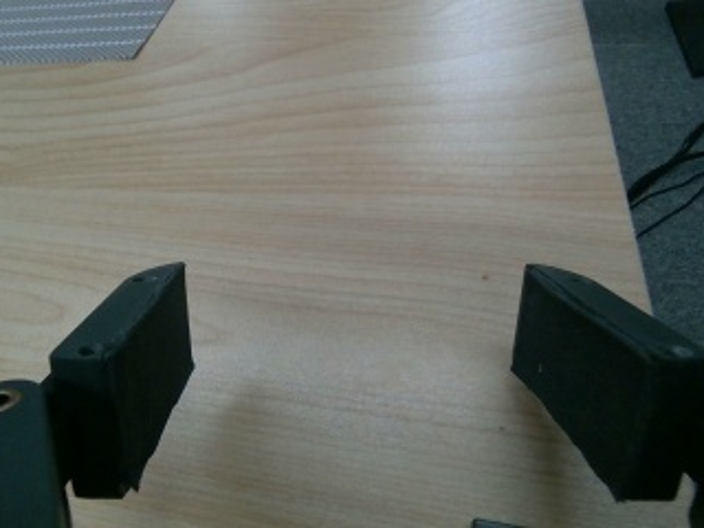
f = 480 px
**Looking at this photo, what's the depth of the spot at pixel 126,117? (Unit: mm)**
It's about 181 mm away.

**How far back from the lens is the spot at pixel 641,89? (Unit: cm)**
I'd estimate 111.6 cm.

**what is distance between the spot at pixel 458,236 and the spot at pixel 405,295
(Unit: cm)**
Estimated: 2.4 cm.

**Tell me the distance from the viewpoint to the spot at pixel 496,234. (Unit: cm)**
It's 13.5 cm away.

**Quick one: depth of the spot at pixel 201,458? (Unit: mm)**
108 mm, roughly.

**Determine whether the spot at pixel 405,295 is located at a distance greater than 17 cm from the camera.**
No.

